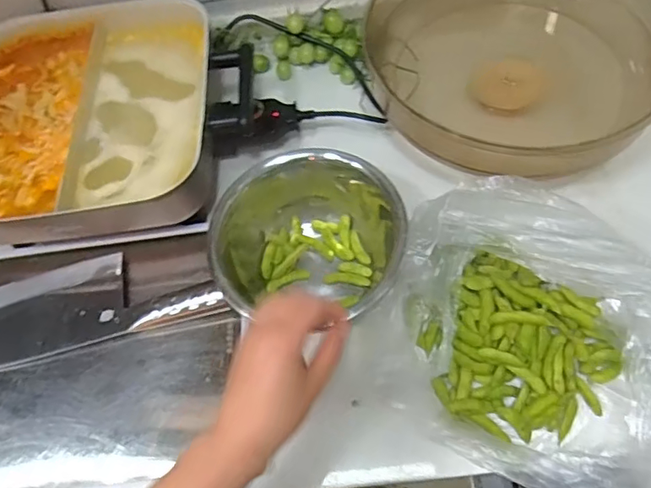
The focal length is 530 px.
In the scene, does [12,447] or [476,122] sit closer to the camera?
[12,447]

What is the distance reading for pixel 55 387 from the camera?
551mm

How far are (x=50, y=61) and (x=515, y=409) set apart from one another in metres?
0.690

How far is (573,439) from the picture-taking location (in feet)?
1.639

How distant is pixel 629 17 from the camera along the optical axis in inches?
25.86

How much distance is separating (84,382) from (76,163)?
240mm

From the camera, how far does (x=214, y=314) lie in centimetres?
55.6

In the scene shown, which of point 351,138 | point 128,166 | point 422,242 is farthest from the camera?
point 351,138

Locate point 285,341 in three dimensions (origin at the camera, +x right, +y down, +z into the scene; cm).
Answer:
(-2.8, 6.9, 37.7)

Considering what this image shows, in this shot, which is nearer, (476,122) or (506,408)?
(506,408)

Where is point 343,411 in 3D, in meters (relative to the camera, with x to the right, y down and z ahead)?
(0.018, 0.164, 0.527)

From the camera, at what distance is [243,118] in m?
0.572

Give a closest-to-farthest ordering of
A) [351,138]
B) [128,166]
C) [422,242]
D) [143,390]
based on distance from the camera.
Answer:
1. [422,242]
2. [143,390]
3. [128,166]
4. [351,138]

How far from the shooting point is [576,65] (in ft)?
2.139

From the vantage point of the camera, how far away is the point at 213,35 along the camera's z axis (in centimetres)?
70.8

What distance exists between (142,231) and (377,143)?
0.308 metres

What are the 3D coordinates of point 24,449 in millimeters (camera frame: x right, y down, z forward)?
(-295, 201, 532)

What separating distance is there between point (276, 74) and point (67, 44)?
27.6 centimetres

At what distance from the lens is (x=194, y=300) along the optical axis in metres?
0.550

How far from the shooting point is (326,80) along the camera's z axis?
0.734 metres

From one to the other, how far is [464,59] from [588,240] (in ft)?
1.068

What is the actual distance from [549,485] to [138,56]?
660 mm

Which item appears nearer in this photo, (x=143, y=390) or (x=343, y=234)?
(x=143, y=390)
